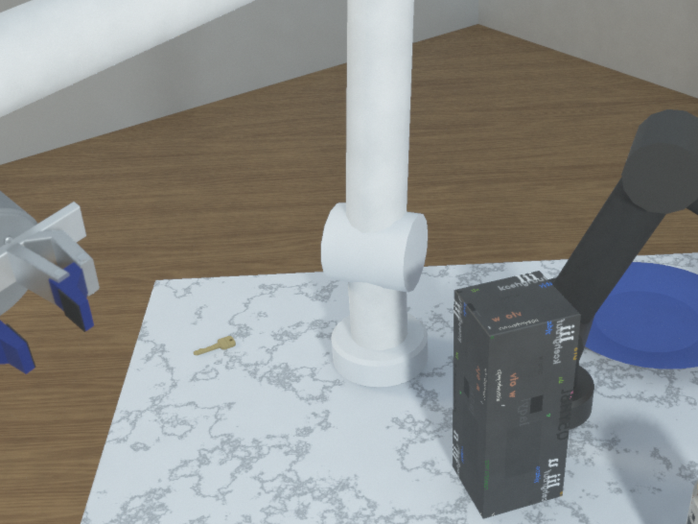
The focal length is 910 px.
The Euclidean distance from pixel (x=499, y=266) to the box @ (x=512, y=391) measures 42.2cm.
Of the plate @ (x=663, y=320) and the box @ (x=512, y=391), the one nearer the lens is the box.
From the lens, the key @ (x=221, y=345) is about 101.4cm away.
